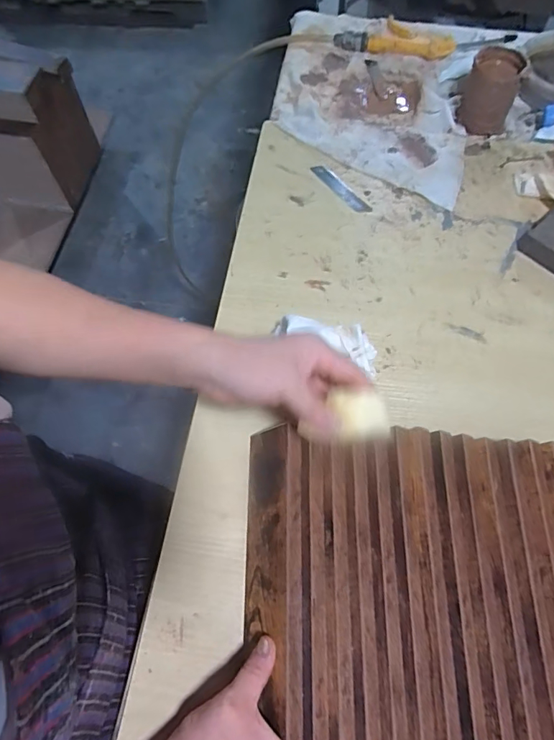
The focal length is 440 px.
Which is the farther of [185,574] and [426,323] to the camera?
[426,323]

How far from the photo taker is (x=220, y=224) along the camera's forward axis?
71.92 inches

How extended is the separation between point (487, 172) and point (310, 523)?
508 mm

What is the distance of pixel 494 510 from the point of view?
372 mm

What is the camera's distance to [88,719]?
0.315 m

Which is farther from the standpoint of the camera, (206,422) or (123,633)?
(206,422)

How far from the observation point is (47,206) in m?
1.653

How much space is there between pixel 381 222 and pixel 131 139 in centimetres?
186.1

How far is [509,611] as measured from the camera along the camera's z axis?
0.336m

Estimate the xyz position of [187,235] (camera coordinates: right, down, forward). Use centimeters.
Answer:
(-34.9, -51.5, 178.6)

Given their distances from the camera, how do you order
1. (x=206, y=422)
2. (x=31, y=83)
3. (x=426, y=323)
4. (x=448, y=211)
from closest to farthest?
(x=206, y=422), (x=426, y=323), (x=448, y=211), (x=31, y=83)

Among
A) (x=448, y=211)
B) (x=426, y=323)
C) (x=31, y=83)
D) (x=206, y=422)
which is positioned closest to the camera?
(x=206, y=422)

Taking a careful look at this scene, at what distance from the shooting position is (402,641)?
329mm

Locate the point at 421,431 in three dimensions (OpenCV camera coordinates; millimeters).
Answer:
(130, 57, 400)

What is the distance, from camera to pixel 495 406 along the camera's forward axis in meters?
0.469

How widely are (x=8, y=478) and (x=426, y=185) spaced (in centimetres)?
56.9

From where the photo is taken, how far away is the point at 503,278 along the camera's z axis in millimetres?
531

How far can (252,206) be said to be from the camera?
586mm

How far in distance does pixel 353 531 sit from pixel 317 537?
3.0 centimetres

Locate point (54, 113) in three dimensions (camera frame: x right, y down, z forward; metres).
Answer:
(-0.712, -0.811, 1.495)

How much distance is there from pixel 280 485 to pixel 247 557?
0.258 ft

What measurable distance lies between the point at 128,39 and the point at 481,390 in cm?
259.7
